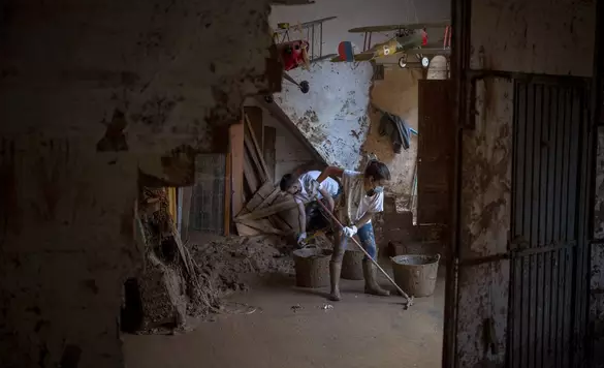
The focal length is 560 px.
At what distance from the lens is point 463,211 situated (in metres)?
3.43

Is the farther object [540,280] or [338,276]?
[338,276]

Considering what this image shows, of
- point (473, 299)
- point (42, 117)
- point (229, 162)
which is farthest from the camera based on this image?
point (229, 162)

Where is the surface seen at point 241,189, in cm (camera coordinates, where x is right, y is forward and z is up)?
(-106, 966, -10)

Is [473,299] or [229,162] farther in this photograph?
[229,162]

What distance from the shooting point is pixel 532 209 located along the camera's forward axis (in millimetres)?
3663

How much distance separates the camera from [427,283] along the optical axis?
22.5 ft

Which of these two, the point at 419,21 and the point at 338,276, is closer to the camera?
the point at 338,276

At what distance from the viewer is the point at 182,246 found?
6.34 m

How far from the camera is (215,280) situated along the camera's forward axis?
722 centimetres

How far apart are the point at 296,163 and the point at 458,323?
698 cm

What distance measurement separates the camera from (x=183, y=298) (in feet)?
19.9

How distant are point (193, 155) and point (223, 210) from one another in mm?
6846

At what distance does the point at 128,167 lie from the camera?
265 cm

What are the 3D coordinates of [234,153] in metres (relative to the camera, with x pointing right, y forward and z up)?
(-1.15, 9.49, 0.52)

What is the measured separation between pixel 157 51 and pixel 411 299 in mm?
4900

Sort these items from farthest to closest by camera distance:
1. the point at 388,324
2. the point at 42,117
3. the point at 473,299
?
the point at 388,324
the point at 473,299
the point at 42,117

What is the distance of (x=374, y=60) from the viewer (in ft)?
32.0

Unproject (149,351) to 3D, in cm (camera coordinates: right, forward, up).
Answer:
(-141, 513, -155)

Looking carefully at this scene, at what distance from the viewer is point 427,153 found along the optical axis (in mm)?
4108

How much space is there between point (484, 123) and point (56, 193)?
2446mm

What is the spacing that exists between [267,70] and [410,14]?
25.4 feet

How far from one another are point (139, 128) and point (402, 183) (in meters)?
9.78
